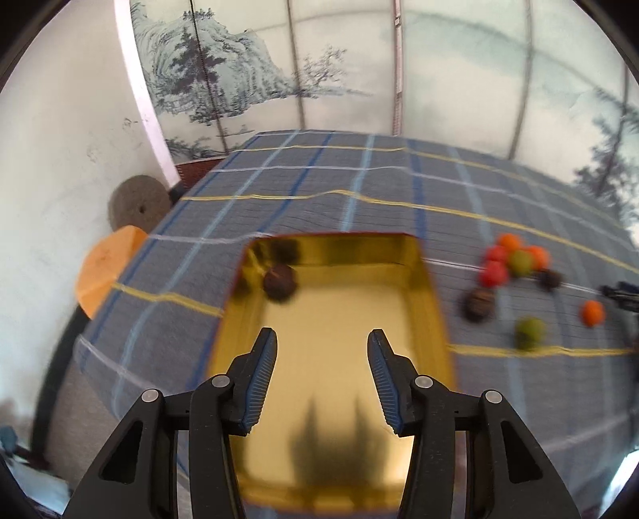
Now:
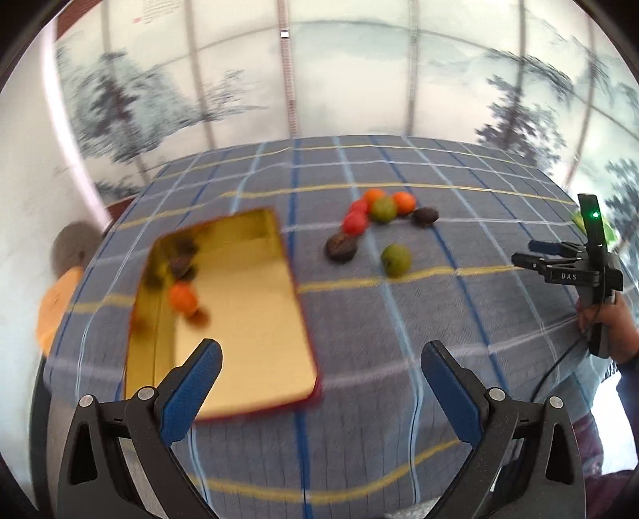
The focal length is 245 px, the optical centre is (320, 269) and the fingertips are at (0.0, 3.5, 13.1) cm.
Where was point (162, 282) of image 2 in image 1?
[251, 293]
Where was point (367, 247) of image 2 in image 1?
[502, 306]
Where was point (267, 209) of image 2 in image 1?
[411, 236]
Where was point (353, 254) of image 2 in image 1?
[488, 312]
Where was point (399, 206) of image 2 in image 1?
[537, 264]
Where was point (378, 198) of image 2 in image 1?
[518, 249]
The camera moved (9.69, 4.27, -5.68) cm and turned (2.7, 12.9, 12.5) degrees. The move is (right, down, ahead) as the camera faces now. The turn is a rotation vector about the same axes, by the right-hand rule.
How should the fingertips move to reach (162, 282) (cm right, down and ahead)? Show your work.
In image 1: (251, 293)
Lens distortion: large, but it mostly cancels out here
Without the rotation = (251, 293) rotated by (-2.7, -12.9, -12.5) degrees = (195, 330)
Shift in y = 330 - 282 = 48 px
Pixels from centre = 330 - 269 = 61 px
Depth = (focal length · move down - pixels from centre · move ahead) / shift = (245 · 4.27 - 61 · (-5.68)) / 48 = (1046.15 - (-346.48)) / 48 = 1392.63 / 48 = 29.0 cm
Right of the camera ≈ -21.9 cm
Down from the camera ≈ 1.8 cm
Offset = (right, down, depth) - fingertips = (-21.9, 1.8, 29.0) - (0.0, 3.5, 13.1) = (-21.9, -1.7, 15.9) cm
Would closing now pinch that exact spot? no
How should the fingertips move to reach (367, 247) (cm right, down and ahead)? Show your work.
In image 1: (502, 306)
Lens distortion: too large to triangulate
Depth ≈ 31.6 cm
Right of the camera = (x - centre x) · depth / focal length = (367 - 320) · 31.6 / 245 = 6.1 cm
Down from the camera = (y - centre y) · depth / focal length = (247 - 269) · 31.6 / 245 = -2.8 cm
Offset = (right, down, depth) - fingertips = (6.1, -2.8, 31.6) - (0.0, 3.5, 13.1) = (6.1, -6.3, 18.5) cm
Would closing now pinch that exact spot? no
